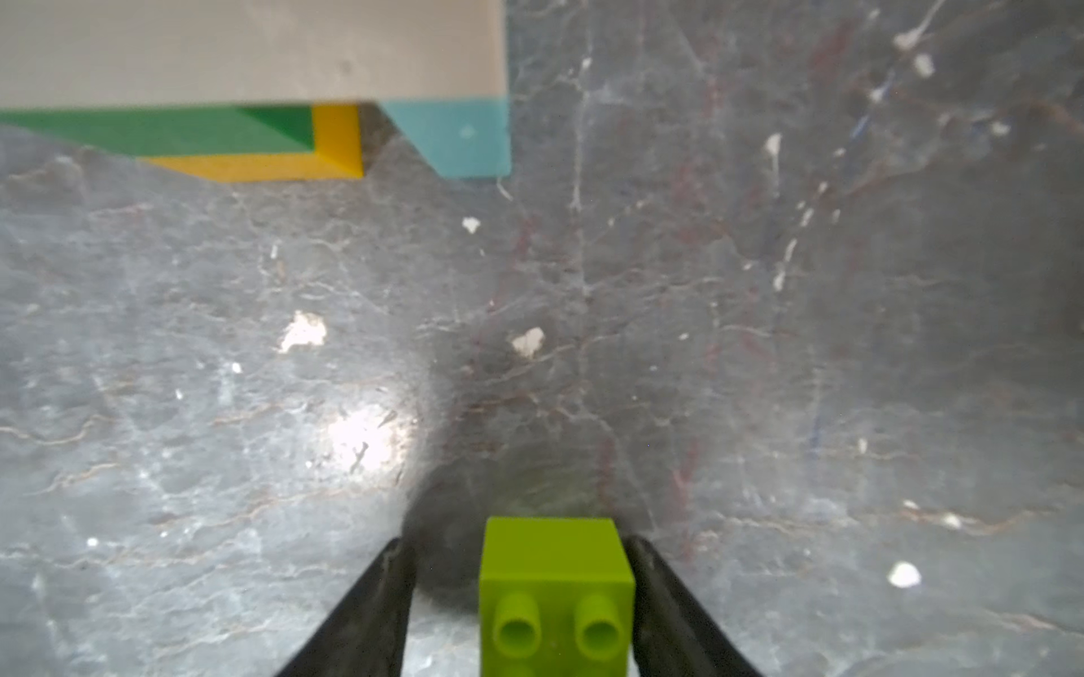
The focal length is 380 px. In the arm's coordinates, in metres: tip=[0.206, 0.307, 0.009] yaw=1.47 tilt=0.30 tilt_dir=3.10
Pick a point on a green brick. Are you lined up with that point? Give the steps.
Green brick: pixel (555, 581)
Where the gripper would land: (524, 555)
Offset right in the picture: about 0.007 m
Offset up in the picture: about 0.009 m (as if seen from straight overhead; perspective puts the point's pixel below the landing spot)
Picture right, in the arm's axes = (cos(yaw), sin(yaw)) = (cos(1.47), sin(1.47)) = (0.101, 0.995)
Picture up, in the arm's axes = (-sin(yaw), cos(yaw)) = (-0.995, 0.101)
Move = offset right * picture right + offset up * picture up = 0.007 * (0.101, 0.995) + 0.009 * (-0.995, 0.101) = (-0.008, 0.008) m
Target = tip + move = (0.206, 0.307) + (-0.008, 0.008) = (0.198, 0.315) m
Length of the move = sqrt((-0.008)^2 + 0.008^2) = 0.011 m
Lined up (within 0.02 m)? 0.011 < 0.02, so yes
